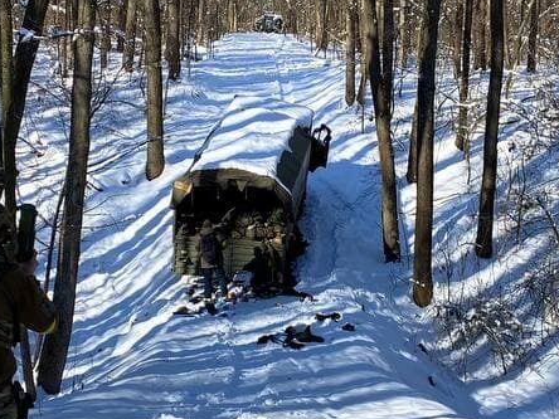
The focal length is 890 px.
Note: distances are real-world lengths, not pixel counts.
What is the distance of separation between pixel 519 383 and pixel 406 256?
4410 millimetres

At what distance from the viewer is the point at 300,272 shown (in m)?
14.6

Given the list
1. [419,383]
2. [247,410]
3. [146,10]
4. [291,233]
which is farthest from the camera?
[146,10]

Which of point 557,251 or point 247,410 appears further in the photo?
point 557,251

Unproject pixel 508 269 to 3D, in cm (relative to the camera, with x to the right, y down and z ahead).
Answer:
(384, 101, 1471)

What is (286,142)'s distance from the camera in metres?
15.2

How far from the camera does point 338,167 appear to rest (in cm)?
1950

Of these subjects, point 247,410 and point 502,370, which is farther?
point 502,370

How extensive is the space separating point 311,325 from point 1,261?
731 centimetres

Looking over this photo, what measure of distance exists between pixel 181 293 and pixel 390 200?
4027mm

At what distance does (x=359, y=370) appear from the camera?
9.68 metres

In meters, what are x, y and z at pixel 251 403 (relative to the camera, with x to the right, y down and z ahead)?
(-0.26, 1.84, 8.42)

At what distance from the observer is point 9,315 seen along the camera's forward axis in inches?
178

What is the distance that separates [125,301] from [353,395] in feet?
22.4

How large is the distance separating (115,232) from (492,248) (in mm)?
7442

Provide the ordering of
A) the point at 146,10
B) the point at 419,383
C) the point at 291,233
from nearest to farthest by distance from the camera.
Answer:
1. the point at 419,383
2. the point at 291,233
3. the point at 146,10

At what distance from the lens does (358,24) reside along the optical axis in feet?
84.9

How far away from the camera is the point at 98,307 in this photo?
48.8ft

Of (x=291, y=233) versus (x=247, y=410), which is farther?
(x=291, y=233)

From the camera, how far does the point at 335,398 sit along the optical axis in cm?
865

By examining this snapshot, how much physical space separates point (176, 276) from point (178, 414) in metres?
6.49

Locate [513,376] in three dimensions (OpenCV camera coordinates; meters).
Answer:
(3.16, 2.26, 11.86)

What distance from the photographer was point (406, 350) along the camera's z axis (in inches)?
465
